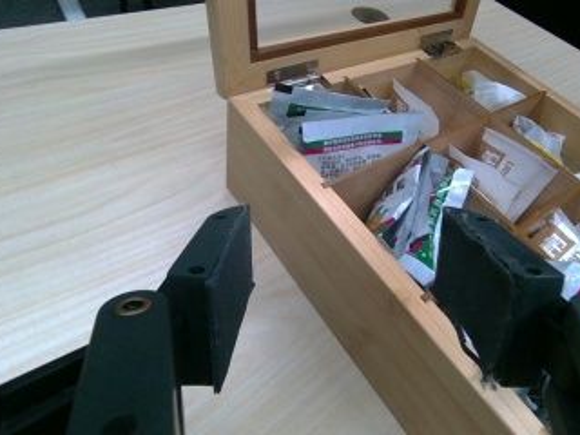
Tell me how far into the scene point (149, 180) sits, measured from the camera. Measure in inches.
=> 10.8 inches
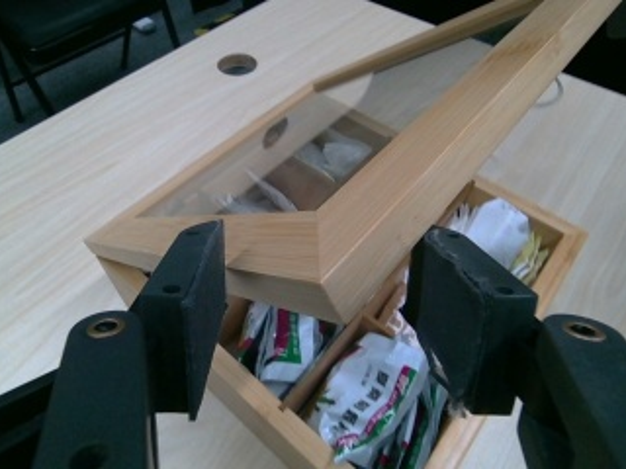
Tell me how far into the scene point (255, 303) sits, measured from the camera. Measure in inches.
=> 10.1 inches
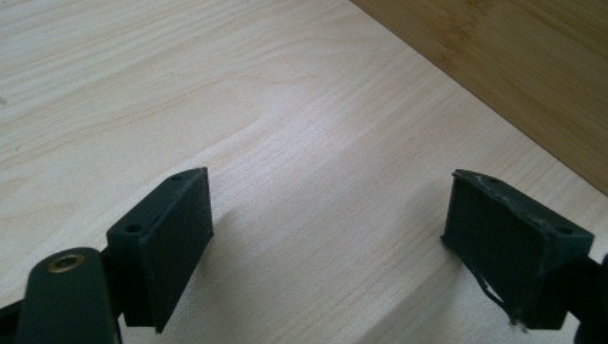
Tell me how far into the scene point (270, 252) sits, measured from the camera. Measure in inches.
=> 3.9 inches
